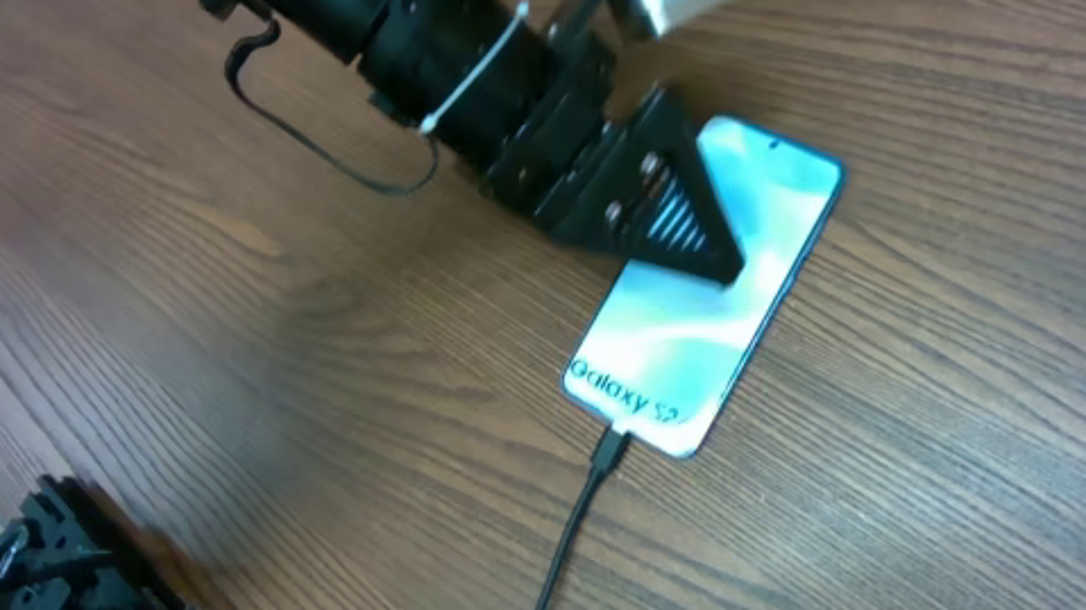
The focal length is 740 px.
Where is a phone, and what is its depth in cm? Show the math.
Position in the image: (656, 366)
Edges: (620, 430), (783, 139)
Size in pixels = √((783 - 620)² + (430 - 139)²) = 334 px
Real size ≈ 16.2 cm
Distance from the camera = focal length × real size / size in pixels = 740 × 16.2 / 334 = 35.9 cm
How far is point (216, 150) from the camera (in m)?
0.51
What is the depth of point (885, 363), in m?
0.33
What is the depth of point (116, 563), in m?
0.43
